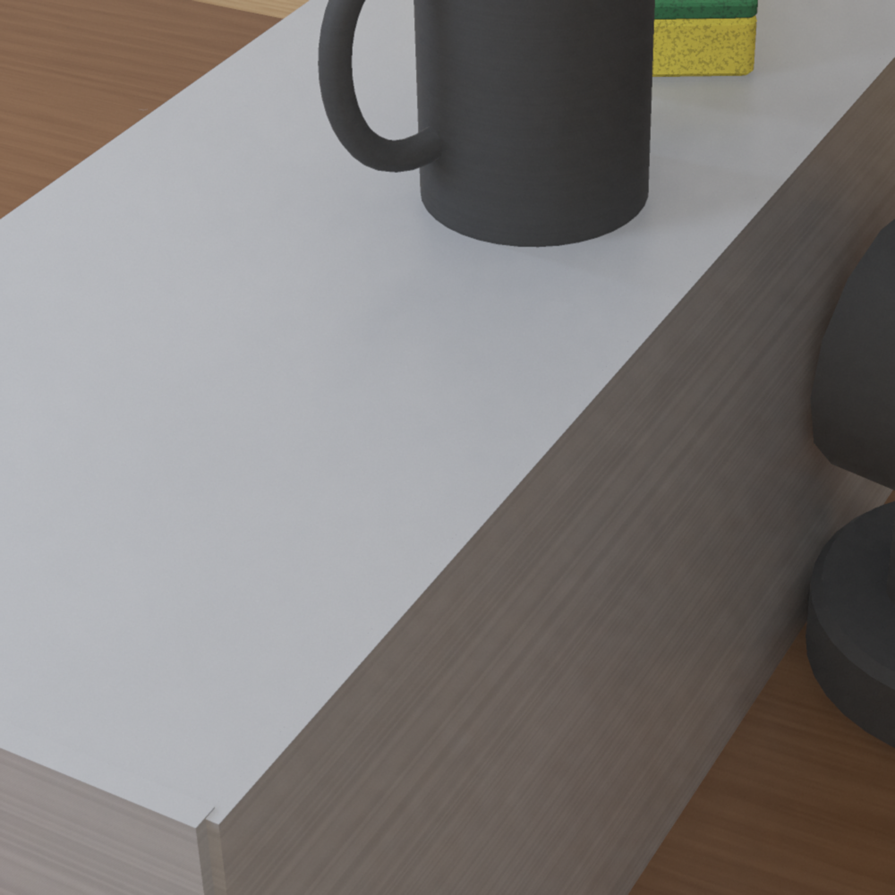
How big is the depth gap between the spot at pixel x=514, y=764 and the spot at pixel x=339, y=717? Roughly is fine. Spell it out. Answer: Eleven centimetres
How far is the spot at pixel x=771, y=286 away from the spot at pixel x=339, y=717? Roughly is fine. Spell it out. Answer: Twenty-seven centimetres
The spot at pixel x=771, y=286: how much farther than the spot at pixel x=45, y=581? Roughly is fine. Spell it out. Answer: Seventeen centimetres
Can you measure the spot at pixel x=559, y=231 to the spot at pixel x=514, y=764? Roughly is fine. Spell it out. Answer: Sixteen centimetres
